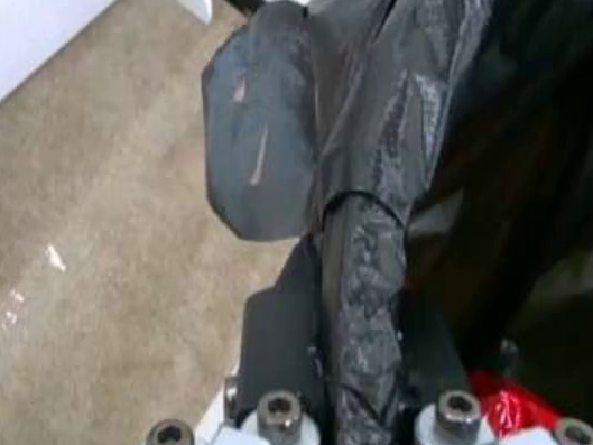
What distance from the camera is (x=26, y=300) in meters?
0.635

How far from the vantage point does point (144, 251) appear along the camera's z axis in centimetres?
75.6

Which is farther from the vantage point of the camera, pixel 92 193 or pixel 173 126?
pixel 173 126

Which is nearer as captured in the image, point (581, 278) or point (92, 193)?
point (581, 278)

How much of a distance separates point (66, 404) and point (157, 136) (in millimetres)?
394

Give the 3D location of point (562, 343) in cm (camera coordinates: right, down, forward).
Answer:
(10.2, 3.5, 21.0)

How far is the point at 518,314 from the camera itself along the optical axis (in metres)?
0.210

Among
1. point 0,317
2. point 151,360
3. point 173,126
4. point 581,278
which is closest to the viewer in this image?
point 581,278

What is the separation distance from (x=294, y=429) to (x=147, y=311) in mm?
652

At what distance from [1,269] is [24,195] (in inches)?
3.77

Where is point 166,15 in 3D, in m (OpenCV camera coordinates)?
(-0.253, -0.299, 1.085)

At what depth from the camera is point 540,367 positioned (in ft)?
0.702

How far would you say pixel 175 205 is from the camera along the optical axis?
0.832m

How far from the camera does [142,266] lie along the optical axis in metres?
0.743

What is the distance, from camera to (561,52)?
15.9 cm

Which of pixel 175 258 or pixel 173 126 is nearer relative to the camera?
pixel 175 258

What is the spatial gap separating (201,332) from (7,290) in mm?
240

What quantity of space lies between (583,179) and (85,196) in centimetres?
69.2

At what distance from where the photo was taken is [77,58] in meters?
0.891

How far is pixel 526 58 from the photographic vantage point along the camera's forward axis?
15.5 cm

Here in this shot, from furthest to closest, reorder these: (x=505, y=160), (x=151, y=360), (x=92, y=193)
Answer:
(x=92, y=193) → (x=151, y=360) → (x=505, y=160)

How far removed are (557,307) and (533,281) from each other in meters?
0.012

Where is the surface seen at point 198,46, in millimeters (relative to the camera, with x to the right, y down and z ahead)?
(-189, -252, 1078)
